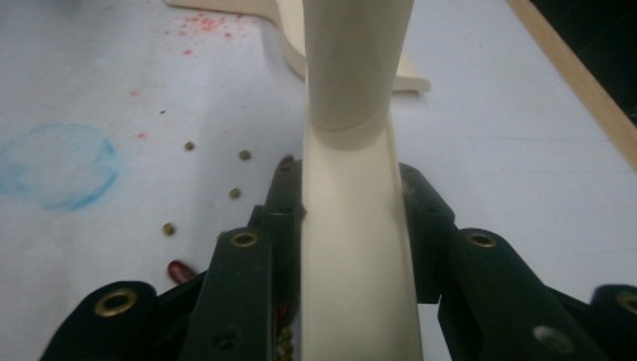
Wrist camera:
Depth-wise, which is further back, the surface at column 425, row 285 or the surface at column 17, row 196?
A) the surface at column 425, row 285
B) the surface at column 17, row 196
B) the surface at column 17, row 196
closer one? the surface at column 386, row 142 / the surface at column 248, row 215
A) the surface at column 386, row 142
B) the surface at column 248, row 215
A) the surface at column 386, row 142
Which has the lower depth value, the surface at column 190, row 185 or the surface at column 451, row 87?
A) the surface at column 190, row 185
B) the surface at column 451, row 87
A) the surface at column 190, row 185
Guess how far the surface at column 337, row 244 is from the lens.
A) 8.3 cm
B) 1.9 cm
C) 17.4 cm
D) 3.9 cm
A) 8.3 cm
dist the surface at column 386, row 142 to the surface at column 17, row 196?
A) 7.4 cm
B) 3.7 cm
C) 15.0 cm
C) 15.0 cm
